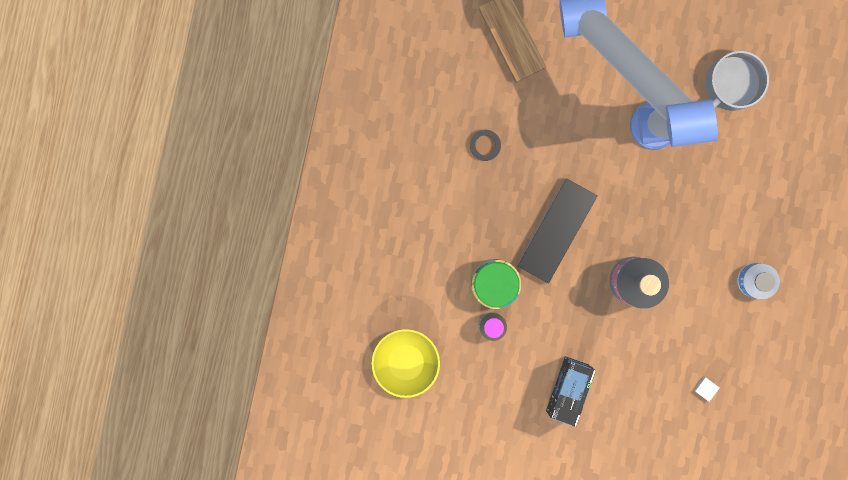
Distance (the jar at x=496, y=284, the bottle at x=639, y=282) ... 0.26 m
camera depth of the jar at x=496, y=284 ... 3.86 m
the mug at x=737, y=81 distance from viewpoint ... 3.97 m
